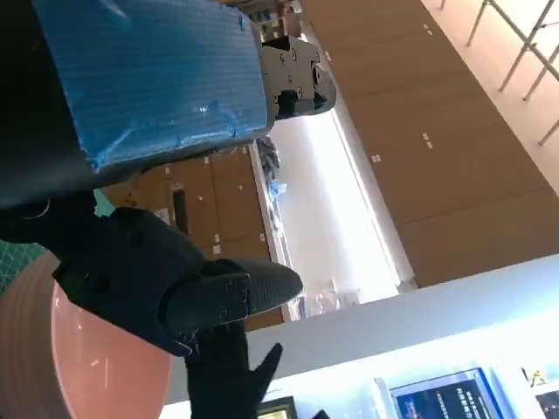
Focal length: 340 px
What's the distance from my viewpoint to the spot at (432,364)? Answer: The camera sees the spot at (432,364) at a depth of 100.3 cm.
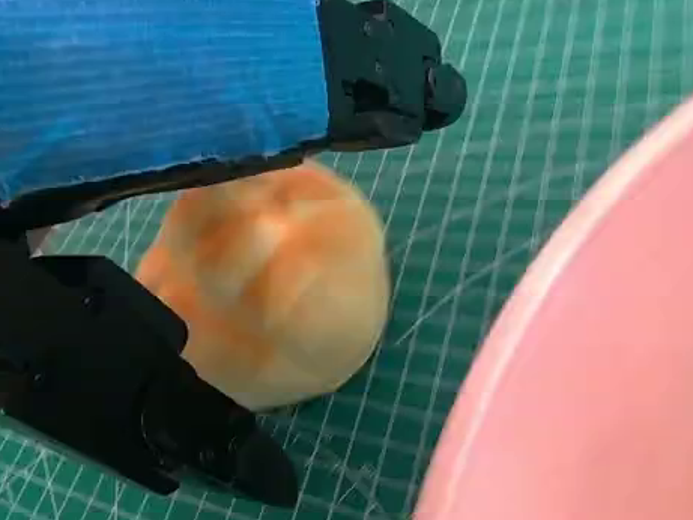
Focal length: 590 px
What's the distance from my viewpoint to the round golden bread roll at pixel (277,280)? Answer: The camera sees the round golden bread roll at pixel (277,280) at a depth of 14.2 cm.
